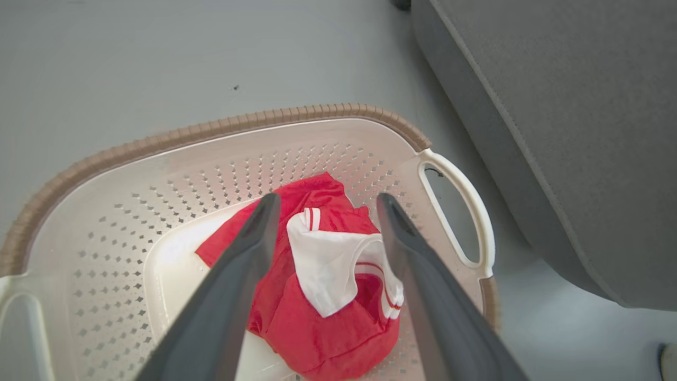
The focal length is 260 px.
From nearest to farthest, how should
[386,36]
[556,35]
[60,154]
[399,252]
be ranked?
[399,252] → [556,35] → [60,154] → [386,36]

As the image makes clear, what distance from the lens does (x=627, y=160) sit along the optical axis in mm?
228

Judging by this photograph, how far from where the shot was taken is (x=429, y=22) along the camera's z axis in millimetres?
397

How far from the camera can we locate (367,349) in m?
0.203

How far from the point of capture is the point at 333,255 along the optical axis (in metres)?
0.227

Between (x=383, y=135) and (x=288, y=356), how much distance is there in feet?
0.689

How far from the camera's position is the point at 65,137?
0.932ft

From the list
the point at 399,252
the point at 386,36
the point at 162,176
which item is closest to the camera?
the point at 399,252

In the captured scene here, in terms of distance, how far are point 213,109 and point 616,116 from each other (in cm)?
44.6

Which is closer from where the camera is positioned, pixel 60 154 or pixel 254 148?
pixel 254 148

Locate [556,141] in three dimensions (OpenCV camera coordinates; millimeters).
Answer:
(242, -46, 278)

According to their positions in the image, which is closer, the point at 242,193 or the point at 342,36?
the point at 242,193

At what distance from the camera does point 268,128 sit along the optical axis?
0.204m

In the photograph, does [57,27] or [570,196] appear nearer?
[570,196]

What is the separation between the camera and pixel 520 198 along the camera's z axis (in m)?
0.347

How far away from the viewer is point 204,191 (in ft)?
0.821

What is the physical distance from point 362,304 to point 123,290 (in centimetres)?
21.0

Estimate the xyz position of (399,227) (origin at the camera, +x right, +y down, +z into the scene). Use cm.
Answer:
(1.9, 1.4, 7.9)

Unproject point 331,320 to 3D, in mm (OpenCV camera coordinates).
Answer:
(-6, 116, 215)

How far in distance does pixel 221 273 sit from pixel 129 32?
44.7cm

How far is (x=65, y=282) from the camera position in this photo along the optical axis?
0.159m

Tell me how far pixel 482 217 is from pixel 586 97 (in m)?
0.183

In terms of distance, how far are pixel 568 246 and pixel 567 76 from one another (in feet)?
0.636
